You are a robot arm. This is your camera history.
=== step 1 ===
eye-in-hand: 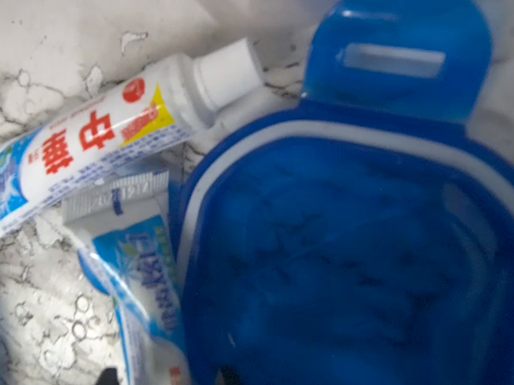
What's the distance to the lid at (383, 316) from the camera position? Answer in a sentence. The image puts the lid at (383, 316) at a depth of 10cm.
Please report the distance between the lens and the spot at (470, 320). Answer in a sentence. The range from the camera to the spot at (470, 320) is 10cm.
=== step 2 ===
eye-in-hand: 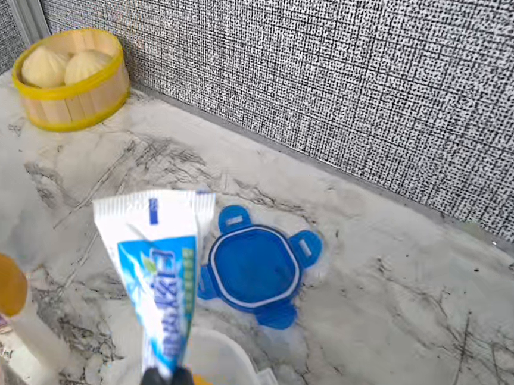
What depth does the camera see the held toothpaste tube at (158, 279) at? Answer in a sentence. The held toothpaste tube at (158, 279) lies at roughly 9cm from the camera.
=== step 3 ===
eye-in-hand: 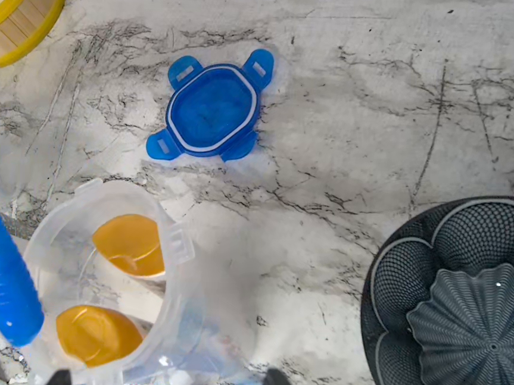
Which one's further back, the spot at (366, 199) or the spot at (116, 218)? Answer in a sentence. Of the two, the spot at (366, 199) and the spot at (116, 218), the farther is the spot at (366, 199).
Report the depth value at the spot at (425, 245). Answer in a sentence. Measured from the camera, the spot at (425, 245) is 23cm away.
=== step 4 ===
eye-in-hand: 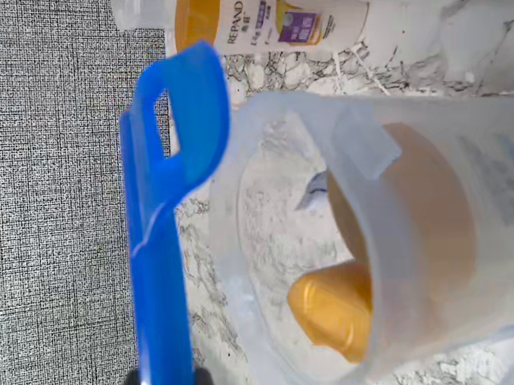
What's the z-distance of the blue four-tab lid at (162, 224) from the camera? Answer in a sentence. The blue four-tab lid at (162, 224) has a depth from the camera of 8cm.
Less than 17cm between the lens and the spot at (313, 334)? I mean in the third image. Nope
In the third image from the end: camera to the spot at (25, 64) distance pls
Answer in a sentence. In camera coordinates, the spot at (25, 64) has a depth of 52cm.
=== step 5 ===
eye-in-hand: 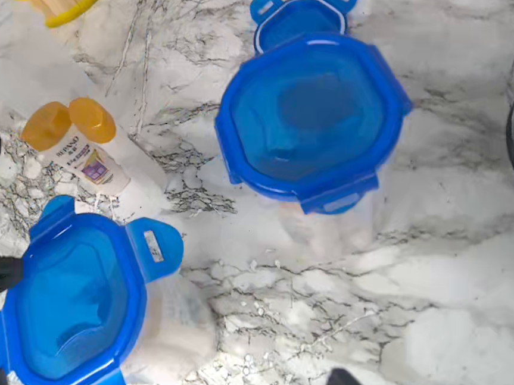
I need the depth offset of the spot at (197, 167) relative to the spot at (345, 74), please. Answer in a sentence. The distance from the camera to the spot at (197, 167) exceeds that to the spot at (345, 74) by 17cm.
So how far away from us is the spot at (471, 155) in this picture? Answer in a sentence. The distance between the lens and the spot at (471, 155) is 33cm.
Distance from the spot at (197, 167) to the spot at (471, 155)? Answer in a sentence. The straight-line distance between the spot at (471, 155) and the spot at (197, 167) is 22cm.
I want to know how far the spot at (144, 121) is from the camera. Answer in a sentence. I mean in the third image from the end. The distance from the camera to the spot at (144, 121) comes out to 38cm.
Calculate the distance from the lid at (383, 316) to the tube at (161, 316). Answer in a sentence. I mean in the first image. A straight line from the lid at (383, 316) to the tube at (161, 316) would be 5cm long.
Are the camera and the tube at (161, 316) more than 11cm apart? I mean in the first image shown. Nope
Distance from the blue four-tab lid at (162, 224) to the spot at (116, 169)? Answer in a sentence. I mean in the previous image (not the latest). From the spot at (116, 169) to the blue four-tab lid at (162, 224) it is 64cm.
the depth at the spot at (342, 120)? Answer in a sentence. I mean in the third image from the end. The estimated depth of the spot at (342, 120) from the camera is 32cm.
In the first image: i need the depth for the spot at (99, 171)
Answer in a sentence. Along the camera's viewing axis, the spot at (99, 171) is 10cm out.
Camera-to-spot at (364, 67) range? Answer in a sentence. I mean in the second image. In camera coordinates, the spot at (364, 67) has a depth of 41cm.
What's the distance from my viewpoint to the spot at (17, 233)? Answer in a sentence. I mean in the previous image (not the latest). The depth at the spot at (17, 233) is 60cm.
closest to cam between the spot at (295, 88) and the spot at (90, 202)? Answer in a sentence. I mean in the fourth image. Looking at the spot at (295, 88) and the spot at (90, 202), the camera sits closer to the spot at (295, 88).
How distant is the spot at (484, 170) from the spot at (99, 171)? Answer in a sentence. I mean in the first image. The distance separating the spot at (99, 171) and the spot at (484, 170) is roughly 8cm.
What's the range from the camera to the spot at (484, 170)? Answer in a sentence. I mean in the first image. From where the picture was taken, the spot at (484, 170) is about 9cm away.
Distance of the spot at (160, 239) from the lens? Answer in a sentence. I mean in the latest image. The depth of the spot at (160, 239) is 20cm.
